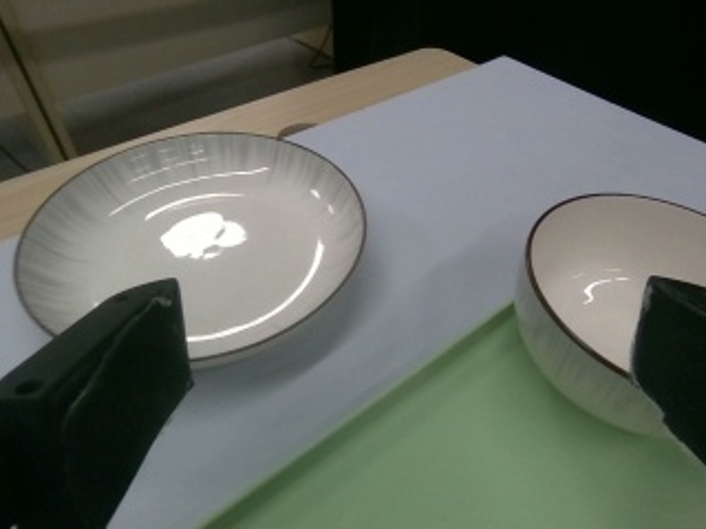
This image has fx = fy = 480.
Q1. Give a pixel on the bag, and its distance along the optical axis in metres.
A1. No bag in this image

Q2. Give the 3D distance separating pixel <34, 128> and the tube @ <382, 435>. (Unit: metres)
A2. Can't see any tube

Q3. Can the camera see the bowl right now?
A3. Yes

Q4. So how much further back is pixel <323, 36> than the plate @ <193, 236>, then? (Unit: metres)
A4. Approx. 1.491 m

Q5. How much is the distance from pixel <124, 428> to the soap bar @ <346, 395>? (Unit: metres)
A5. Not in view

